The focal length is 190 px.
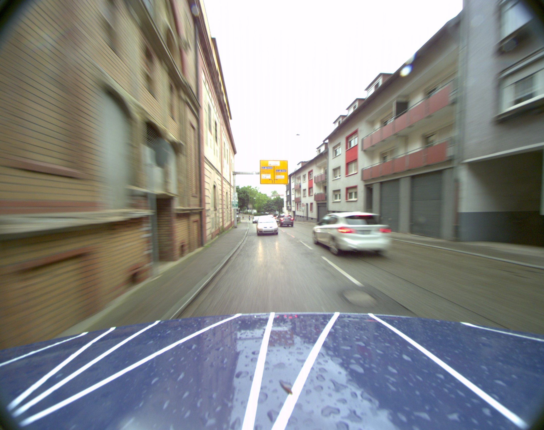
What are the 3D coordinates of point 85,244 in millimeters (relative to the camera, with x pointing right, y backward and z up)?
(-2688, -2742, -393)

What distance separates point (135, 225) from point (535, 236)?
16.7 meters

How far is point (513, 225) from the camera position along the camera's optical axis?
9360 mm

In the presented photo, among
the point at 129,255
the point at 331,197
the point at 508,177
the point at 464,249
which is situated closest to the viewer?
the point at 129,255

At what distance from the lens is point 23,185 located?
6.44 feet

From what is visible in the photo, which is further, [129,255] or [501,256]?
[501,256]

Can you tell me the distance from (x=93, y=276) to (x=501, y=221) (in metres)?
15.3

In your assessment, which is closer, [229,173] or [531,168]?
[531,168]

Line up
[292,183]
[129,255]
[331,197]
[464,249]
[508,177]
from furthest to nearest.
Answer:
[292,183]
[331,197]
[508,177]
[464,249]
[129,255]

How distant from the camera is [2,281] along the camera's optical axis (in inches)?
71.9

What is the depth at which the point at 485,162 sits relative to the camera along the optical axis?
356 inches

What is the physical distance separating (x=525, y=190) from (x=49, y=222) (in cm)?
1652

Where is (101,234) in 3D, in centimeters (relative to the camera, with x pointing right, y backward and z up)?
(-253, -281, -25)

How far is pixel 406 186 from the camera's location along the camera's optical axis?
12.9 meters

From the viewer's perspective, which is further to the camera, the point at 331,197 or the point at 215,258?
the point at 331,197

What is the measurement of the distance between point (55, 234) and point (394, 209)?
54.7 ft

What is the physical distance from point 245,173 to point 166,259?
18.3 metres

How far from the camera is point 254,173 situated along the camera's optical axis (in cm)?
2310

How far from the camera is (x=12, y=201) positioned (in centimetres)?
189

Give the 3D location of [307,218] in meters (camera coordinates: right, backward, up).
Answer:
(6.55, -36.20, -0.27)

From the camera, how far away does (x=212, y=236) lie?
11620mm

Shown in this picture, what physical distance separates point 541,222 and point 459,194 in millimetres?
4368

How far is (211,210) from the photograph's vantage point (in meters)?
11.7
